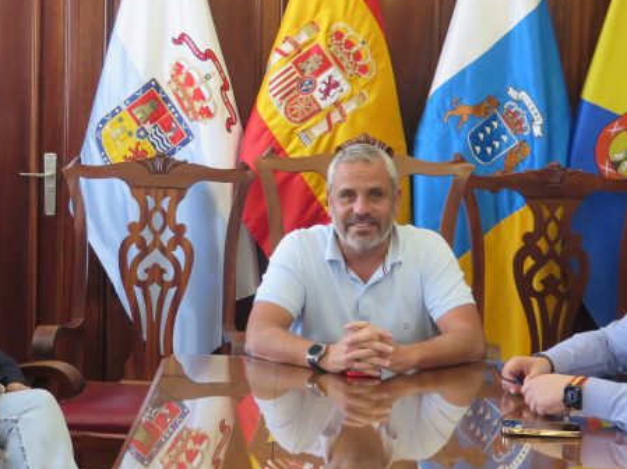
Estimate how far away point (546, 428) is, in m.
2.033
